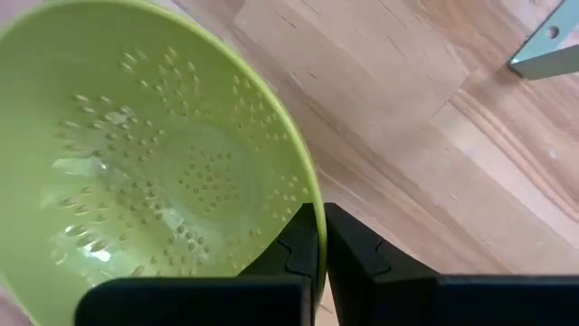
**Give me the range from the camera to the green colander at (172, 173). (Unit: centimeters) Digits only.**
15.5

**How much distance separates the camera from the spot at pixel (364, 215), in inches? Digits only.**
8.0

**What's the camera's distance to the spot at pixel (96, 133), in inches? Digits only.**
5.6

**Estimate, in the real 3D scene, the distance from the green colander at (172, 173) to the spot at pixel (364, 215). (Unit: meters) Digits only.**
0.127

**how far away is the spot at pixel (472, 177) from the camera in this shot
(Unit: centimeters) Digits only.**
19.3

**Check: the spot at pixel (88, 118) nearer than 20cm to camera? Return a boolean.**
True

